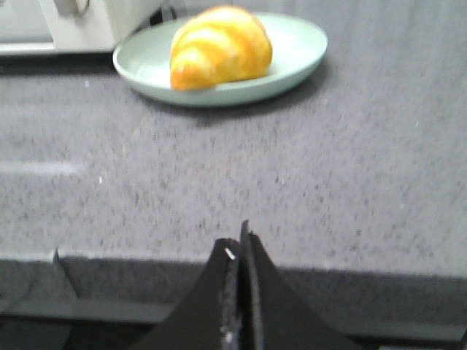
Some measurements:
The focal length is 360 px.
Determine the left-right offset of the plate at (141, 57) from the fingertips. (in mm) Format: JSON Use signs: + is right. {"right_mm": -95}
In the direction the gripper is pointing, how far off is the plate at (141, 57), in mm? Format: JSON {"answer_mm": 280}
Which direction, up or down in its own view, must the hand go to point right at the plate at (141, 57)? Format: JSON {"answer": "up"}
